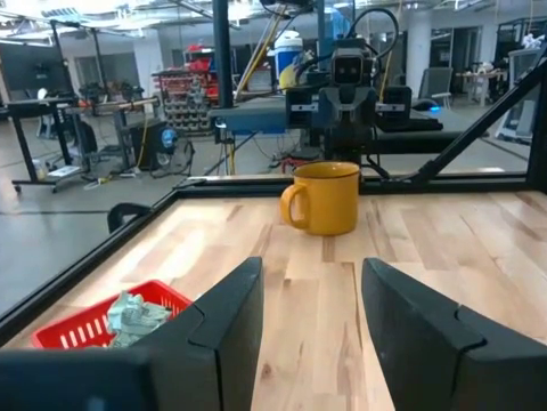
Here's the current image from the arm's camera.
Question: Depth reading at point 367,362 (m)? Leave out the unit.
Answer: 0.33

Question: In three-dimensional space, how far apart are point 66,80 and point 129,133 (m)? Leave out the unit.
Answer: 0.98

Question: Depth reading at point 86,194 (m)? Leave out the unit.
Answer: 3.22

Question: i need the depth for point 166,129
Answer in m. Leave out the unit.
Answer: 4.03

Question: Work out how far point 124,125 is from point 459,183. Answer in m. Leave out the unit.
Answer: 3.92

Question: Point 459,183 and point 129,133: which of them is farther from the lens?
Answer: point 129,133

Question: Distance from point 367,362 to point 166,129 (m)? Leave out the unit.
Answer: 4.02

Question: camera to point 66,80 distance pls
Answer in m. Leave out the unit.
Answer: 4.12

